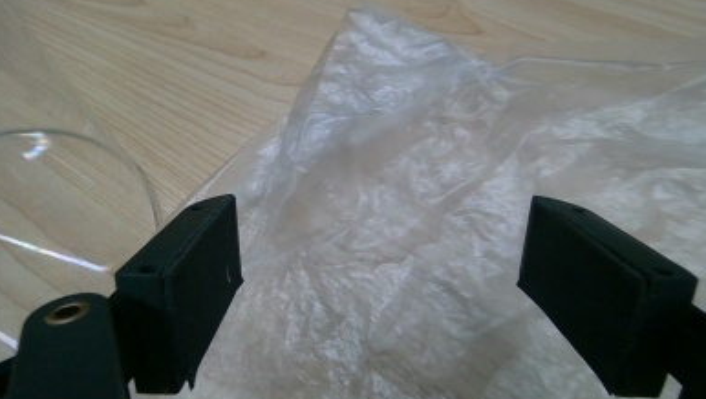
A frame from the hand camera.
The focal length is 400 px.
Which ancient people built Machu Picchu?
The Inca built Machu Picchu in the 15th century.
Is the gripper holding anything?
No, its jaws are open and nothing is gripped between them.
Of the two, the crumpled bag at (417, 248) and the point at (472, 97), which is closest to the camera?
It looks like the crumpled bag at (417, 248) is nearer.
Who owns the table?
Can't tell from the photo
I'd like the distance from the camera to the point at (331, 37).
Around 18.6 centimeters.
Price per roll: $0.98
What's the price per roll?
$0.98
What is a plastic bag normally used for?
Carrying or storing things
